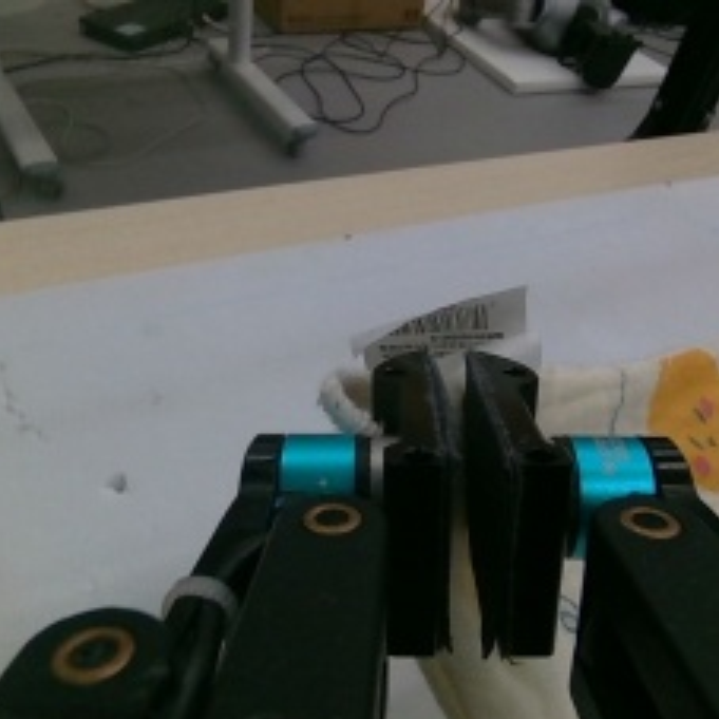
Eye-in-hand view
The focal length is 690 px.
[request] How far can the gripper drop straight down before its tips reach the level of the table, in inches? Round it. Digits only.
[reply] 3
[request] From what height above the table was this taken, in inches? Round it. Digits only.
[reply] 7
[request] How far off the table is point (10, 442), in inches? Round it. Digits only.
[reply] 0
